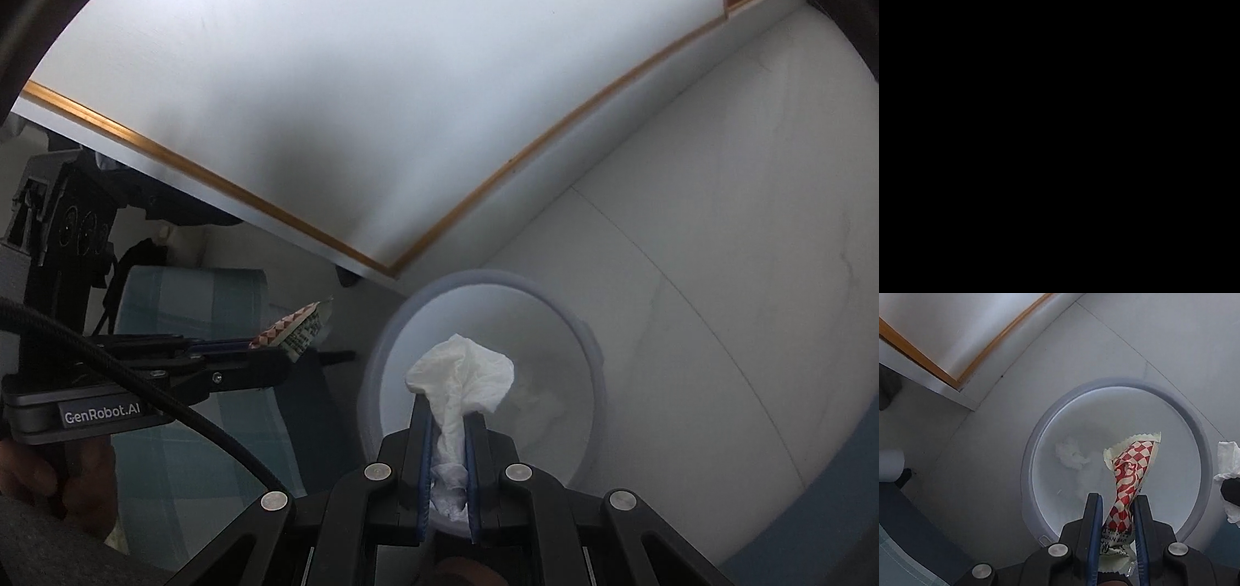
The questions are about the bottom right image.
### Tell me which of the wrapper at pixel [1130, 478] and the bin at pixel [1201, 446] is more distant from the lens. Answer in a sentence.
I'd go with the bin.

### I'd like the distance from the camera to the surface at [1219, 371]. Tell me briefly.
Maybe 46.9 centimetres.

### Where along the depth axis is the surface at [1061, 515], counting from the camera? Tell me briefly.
Approximately 25.6 centimetres.

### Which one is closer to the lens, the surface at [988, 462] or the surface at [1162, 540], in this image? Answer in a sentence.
The surface at [1162, 540] is closest.

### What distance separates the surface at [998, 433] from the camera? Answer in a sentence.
Its depth is about 45.1 centimetres.

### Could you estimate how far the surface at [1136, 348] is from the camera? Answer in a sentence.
The surface at [1136, 348] sits about 46.2 centimetres away.

